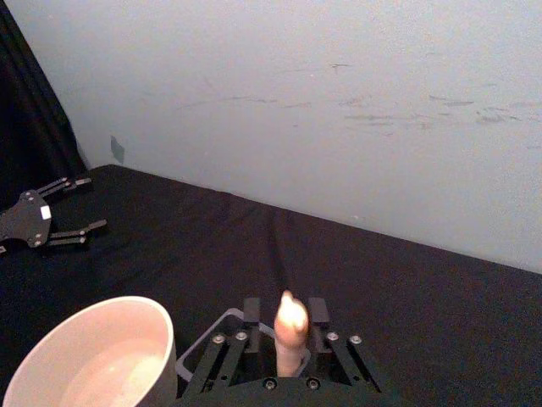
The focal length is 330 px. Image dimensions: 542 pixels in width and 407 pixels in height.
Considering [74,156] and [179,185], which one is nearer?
[179,185]

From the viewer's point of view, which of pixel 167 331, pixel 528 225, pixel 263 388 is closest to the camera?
pixel 263 388

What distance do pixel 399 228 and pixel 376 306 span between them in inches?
5.10

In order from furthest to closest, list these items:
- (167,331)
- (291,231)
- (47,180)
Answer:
(47,180) → (291,231) → (167,331)

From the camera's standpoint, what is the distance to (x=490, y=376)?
275 mm

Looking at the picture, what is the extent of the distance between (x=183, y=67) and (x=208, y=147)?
0.452ft

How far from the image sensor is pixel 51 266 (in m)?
0.514

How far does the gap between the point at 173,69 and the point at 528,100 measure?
47.9 cm

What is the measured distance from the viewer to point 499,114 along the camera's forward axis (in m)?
0.308

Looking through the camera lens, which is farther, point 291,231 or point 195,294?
point 291,231

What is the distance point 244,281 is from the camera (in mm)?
412

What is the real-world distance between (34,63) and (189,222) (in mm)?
644

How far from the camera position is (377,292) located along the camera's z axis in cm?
36.5

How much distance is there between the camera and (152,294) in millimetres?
422

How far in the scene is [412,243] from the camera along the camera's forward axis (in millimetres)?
420

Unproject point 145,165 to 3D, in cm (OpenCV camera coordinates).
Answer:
(-28.6, -8.8, 76.7)

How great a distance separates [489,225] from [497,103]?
136mm

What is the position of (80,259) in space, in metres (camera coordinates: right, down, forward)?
(-0.296, 0.087, 0.520)

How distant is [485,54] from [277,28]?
22.4cm

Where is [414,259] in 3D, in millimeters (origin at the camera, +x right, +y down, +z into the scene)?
(173, 67, 396)

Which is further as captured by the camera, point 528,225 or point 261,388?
point 528,225

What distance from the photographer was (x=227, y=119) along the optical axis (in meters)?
0.527

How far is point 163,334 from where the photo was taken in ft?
0.993
